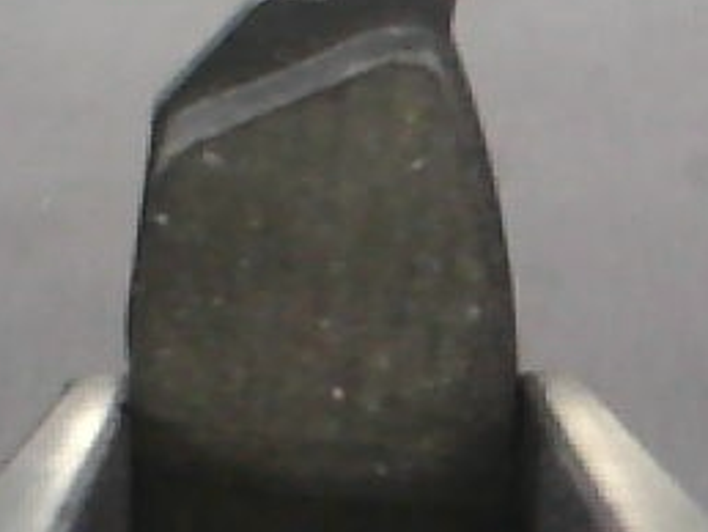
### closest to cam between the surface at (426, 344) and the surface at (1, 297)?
The surface at (426, 344)

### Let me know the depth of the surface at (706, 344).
About 0.471 meters

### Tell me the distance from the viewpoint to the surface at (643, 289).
About 0.492 meters

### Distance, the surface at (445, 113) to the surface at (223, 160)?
About 0.024 meters

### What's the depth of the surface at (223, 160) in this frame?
About 0.140 meters

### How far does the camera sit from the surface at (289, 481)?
About 0.127 meters

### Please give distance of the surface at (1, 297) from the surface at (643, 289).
About 0.233 meters

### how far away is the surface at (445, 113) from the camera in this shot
About 0.134 meters

